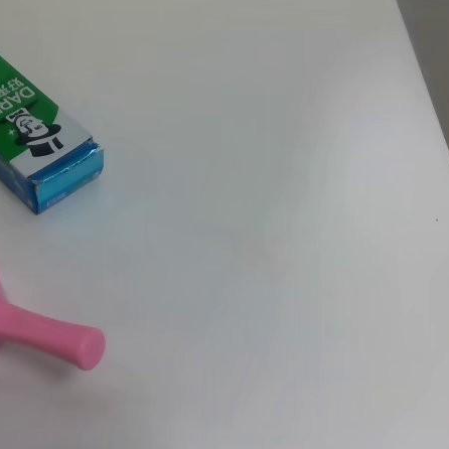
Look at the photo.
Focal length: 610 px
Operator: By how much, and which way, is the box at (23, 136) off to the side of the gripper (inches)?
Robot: Something like 5.2 in to the left.
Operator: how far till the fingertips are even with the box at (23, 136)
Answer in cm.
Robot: About 32.0 cm.
